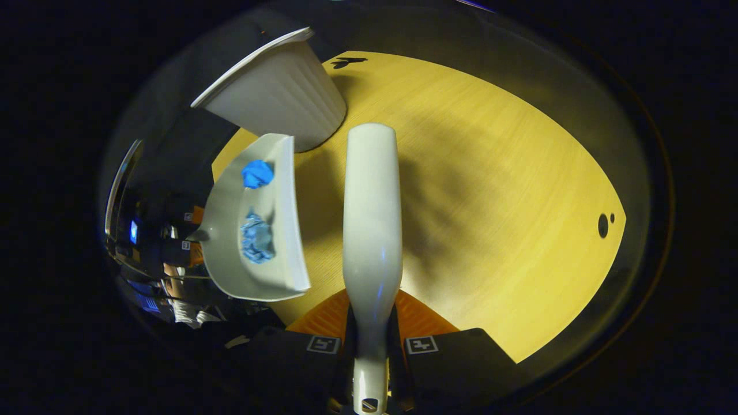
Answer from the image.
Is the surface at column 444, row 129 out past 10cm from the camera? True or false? true
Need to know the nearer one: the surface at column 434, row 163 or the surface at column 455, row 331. the surface at column 455, row 331
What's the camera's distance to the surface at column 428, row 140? 20.4cm
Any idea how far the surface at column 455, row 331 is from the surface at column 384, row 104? 29.1cm
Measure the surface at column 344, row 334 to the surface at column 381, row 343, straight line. 2.9cm
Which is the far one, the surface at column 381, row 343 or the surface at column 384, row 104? the surface at column 384, row 104
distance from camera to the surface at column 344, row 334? 7.3cm
